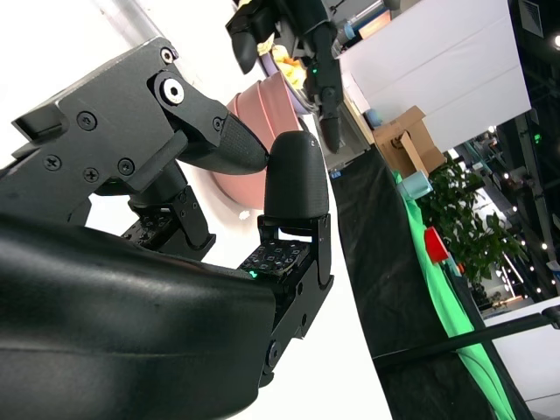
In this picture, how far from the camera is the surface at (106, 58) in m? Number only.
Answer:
0.276
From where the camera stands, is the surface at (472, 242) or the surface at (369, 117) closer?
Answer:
surface at (369, 117)
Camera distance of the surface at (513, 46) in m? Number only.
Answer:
1.985
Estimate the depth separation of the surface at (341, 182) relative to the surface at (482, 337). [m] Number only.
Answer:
0.437
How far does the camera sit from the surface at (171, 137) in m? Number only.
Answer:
0.086
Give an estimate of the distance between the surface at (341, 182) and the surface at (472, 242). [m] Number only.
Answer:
2.744
